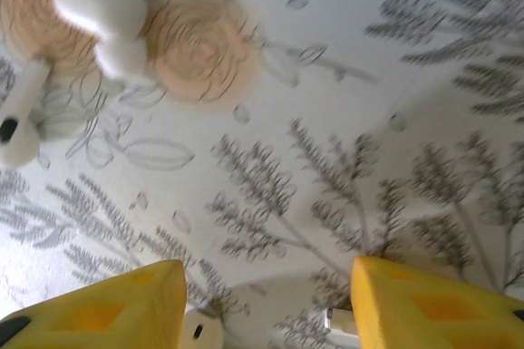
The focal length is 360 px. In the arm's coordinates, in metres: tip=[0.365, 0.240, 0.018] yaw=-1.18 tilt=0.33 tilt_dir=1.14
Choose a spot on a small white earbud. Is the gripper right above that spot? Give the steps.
Small white earbud: pixel (94, 2)
Spot straight below the gripper: (272, 264)
Gap right in the picture ≈ -0.036 m
Gap up in the picture ≈ 0.069 m
Picture right, in the arm's axes = (cos(yaw), sin(yaw)) = (cos(-1.18), sin(-1.18)) = (0.381, -0.925)
Picture up, in the arm's axes = (-sin(yaw), cos(yaw)) = (0.925, 0.381)
Move = gap right × picture right + gap up × picture up = -0.036 × (0.381, -0.925) + 0.069 × (0.925, 0.381) = (0.050, 0.060) m
New position = tip + move = (0.365, 0.240) + (0.050, 0.060) = (0.415, 0.300) m
Length of the move = √(0.050² + 0.060²) = 0.078 m
Lined up (within 0.02 m)? 0.078 ≥ 0.02, so no
